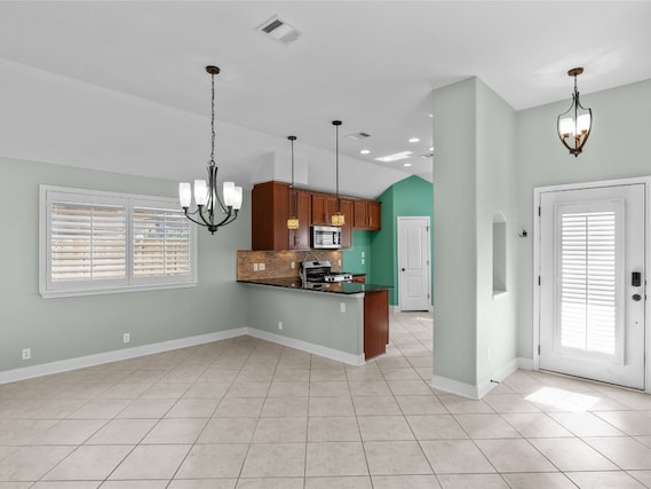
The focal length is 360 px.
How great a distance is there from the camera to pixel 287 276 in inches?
281

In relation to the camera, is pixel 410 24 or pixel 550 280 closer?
pixel 410 24

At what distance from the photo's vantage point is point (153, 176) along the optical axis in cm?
530

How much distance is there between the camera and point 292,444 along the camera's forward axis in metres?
2.81

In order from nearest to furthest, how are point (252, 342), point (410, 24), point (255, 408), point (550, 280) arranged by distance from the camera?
point (410, 24), point (255, 408), point (550, 280), point (252, 342)

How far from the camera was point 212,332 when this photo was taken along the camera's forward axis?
594 centimetres

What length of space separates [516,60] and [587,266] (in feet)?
7.66

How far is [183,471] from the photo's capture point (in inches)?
99.2

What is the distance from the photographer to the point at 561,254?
163 inches

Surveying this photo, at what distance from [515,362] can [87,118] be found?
5666mm

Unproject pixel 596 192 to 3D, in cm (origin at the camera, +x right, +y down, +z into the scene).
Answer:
(294, -56, 391)

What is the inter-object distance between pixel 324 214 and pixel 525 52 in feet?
15.0

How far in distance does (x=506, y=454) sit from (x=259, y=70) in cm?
375

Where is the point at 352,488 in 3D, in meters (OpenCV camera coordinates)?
(0.17, 1.54, 2.30)

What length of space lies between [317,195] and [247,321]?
267cm

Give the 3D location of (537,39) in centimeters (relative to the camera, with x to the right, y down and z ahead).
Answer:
(169, -163, 288)

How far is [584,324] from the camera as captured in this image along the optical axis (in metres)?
4.00

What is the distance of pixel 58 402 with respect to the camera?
11.9 feet

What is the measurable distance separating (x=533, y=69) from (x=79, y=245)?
5449mm

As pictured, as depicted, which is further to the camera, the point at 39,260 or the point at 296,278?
the point at 296,278

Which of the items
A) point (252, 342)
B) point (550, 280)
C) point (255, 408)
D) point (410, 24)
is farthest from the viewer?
point (252, 342)

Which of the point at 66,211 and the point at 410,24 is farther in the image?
the point at 66,211

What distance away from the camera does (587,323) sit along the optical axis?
3974 millimetres
